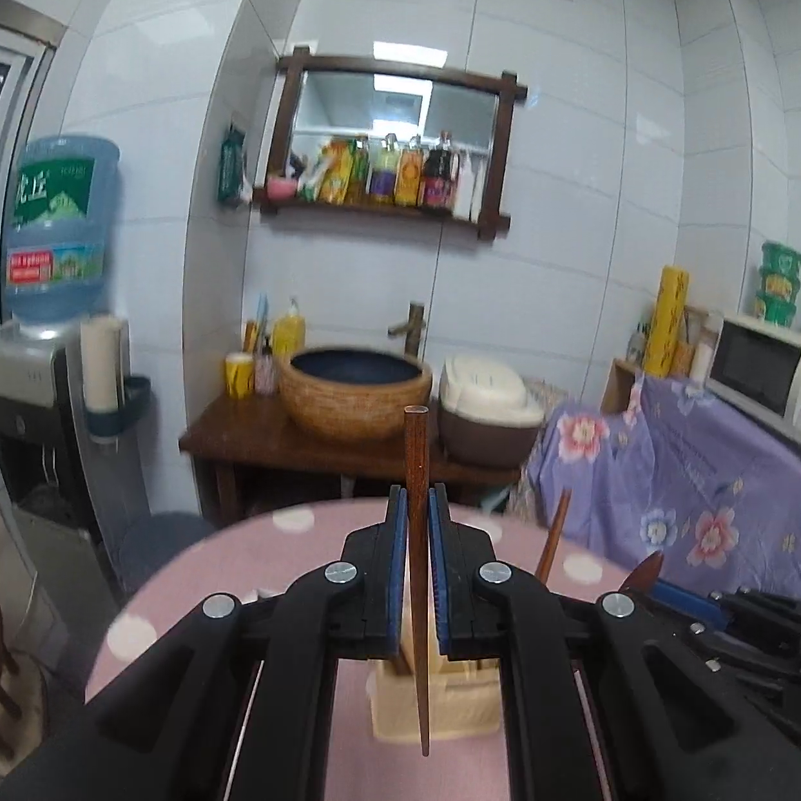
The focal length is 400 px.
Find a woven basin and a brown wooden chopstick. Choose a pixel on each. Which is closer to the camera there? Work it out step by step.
Woven basin: pixel (353, 395), depth ≈ 81.5 cm
Brown wooden chopstick: pixel (417, 544), depth ≈ 11.7 cm
Compare the depths: 11.7 < 81.5
Closer: brown wooden chopstick
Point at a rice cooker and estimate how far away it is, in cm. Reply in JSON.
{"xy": [488, 415], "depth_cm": 79.5}
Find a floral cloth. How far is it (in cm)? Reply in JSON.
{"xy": [707, 479], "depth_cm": 79.0}
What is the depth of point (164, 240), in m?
0.684
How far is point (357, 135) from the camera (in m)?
0.970
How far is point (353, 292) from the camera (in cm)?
116.1
